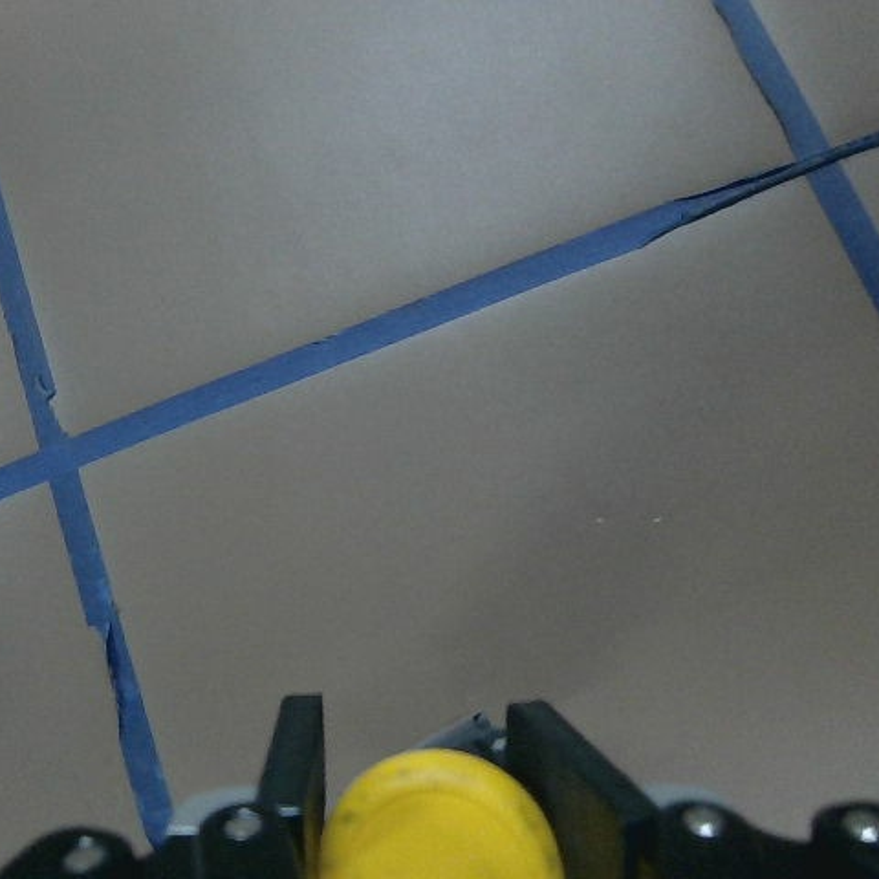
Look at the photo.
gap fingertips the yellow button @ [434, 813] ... 0.033 meters.
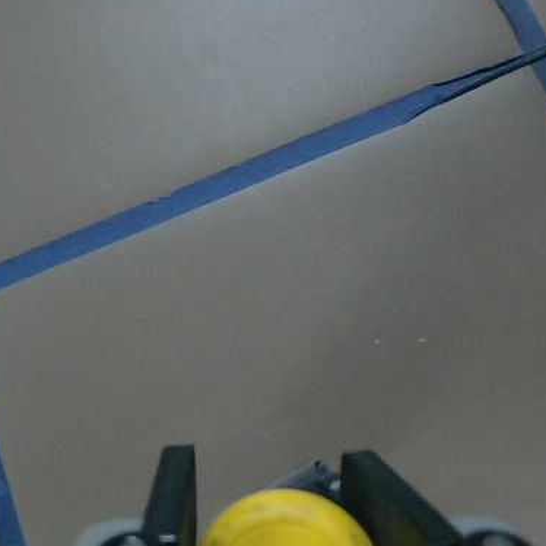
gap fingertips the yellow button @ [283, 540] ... 0.033 meters.
